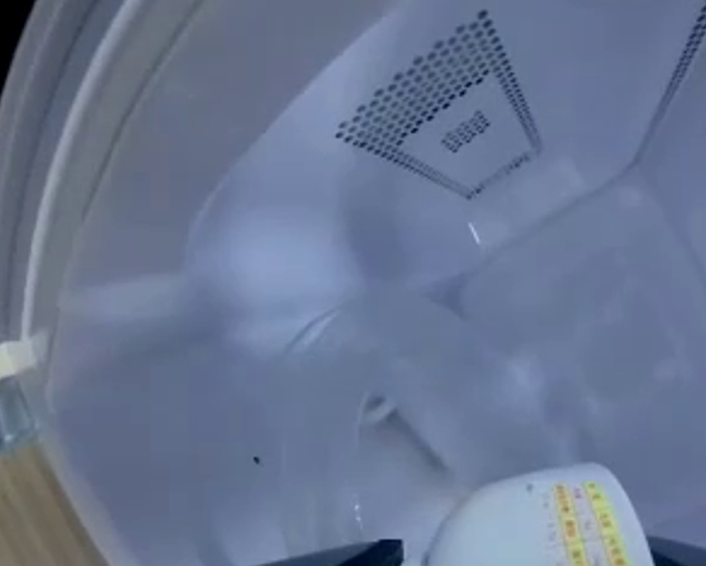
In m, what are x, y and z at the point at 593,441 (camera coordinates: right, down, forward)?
(0.181, 0.122, 0.222)

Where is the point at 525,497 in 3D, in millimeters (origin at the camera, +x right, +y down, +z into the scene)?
(37, 50, 68)

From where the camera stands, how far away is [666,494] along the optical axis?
180 mm

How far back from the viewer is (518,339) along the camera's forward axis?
25.5cm

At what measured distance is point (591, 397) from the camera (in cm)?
22.5

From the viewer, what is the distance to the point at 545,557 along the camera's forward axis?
5.3 cm

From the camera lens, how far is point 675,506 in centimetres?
17.2

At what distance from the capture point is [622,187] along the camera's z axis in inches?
8.25

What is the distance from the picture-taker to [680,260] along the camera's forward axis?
185mm

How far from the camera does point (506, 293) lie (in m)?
0.260

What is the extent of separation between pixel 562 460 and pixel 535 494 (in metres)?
0.217

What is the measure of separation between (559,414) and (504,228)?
0.496 feet

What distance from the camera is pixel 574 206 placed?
231 millimetres

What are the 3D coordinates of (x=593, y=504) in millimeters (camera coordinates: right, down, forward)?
(50, 48, 58)
